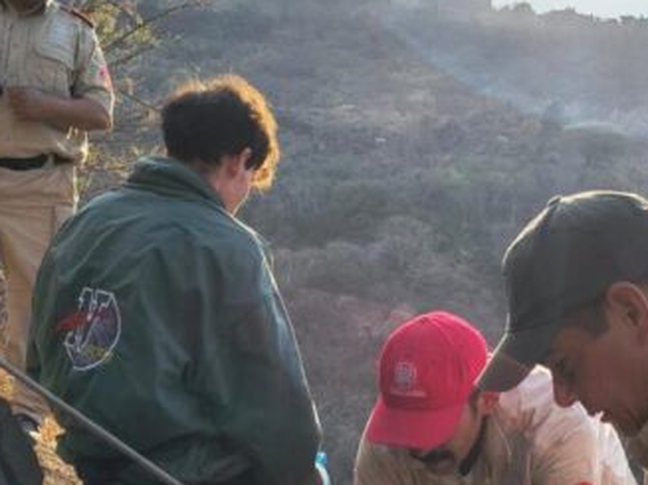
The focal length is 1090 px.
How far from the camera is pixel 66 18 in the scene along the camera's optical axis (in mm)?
4278

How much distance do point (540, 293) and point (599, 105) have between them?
51307mm

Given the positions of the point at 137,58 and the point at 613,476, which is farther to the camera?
the point at 137,58

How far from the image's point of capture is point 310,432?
2.66 m

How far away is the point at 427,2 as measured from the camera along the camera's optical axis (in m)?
65.5

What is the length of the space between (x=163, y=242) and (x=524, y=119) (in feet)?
143

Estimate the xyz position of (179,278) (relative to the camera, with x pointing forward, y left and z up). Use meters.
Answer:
(2.63, 0.35, -0.09)

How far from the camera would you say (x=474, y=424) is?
299 centimetres

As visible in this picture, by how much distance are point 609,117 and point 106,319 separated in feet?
159

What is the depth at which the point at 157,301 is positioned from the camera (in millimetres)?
2606

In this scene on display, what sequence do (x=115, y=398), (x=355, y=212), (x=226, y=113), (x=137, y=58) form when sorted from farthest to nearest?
(x=355, y=212)
(x=137, y=58)
(x=226, y=113)
(x=115, y=398)

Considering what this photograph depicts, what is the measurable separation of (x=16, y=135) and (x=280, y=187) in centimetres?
3040

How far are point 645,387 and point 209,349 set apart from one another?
114cm

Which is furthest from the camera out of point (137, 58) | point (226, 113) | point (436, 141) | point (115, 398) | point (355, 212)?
point (436, 141)

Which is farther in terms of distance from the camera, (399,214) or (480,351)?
(399,214)

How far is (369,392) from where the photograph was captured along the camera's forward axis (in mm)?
23171

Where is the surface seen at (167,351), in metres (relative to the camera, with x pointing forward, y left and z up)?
(2.57, 0.37, -0.26)

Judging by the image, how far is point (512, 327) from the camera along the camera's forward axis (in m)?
1.90

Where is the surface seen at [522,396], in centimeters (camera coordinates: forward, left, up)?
(301, -55, -43)

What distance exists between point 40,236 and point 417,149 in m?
37.4

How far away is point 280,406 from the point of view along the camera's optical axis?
104 inches

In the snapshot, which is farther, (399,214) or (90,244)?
(399,214)

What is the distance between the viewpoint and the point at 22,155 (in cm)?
412
